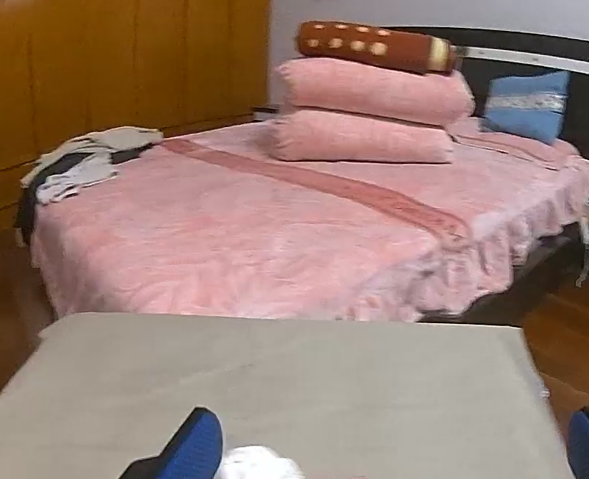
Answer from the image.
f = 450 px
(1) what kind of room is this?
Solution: a bedroom
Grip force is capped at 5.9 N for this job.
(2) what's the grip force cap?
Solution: 5.9 N
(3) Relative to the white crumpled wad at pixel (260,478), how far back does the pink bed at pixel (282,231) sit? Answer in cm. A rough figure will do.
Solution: 64cm
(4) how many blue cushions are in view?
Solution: There is one blue cushion.
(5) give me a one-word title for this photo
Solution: Bedding
